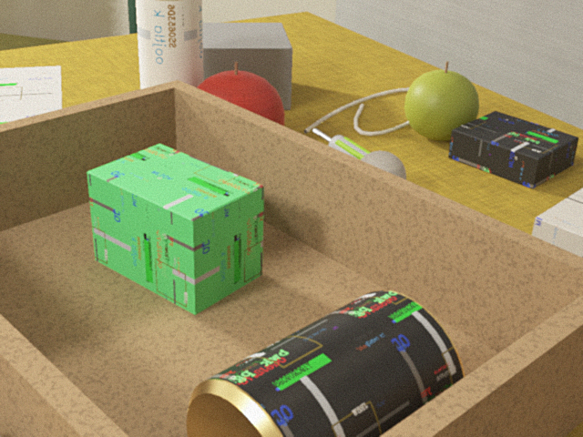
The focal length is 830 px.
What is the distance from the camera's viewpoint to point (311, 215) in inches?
21.95

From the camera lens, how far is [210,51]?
0.77m

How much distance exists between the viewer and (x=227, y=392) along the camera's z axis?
32.7 cm

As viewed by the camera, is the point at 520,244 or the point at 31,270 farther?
the point at 31,270

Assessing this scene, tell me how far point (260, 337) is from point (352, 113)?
1.234 feet

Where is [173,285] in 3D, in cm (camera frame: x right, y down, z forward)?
(-7.1, 4.0, 49.6)

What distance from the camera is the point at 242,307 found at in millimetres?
503

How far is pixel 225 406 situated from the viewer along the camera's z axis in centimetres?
32.8

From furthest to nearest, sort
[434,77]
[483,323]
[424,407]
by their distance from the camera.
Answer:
1. [434,77]
2. [483,323]
3. [424,407]

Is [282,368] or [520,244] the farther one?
[520,244]

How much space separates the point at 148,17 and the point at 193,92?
8.3cm

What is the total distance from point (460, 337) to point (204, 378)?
15.2 cm

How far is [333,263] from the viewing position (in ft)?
1.81

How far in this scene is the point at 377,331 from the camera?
1.186ft

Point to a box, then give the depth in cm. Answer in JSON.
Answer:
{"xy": [513, 148], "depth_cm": 67.0}

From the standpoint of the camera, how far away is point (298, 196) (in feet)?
1.84

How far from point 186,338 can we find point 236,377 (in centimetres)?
14.6

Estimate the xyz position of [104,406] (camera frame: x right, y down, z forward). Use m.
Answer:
(-0.095, 0.096, 0.421)
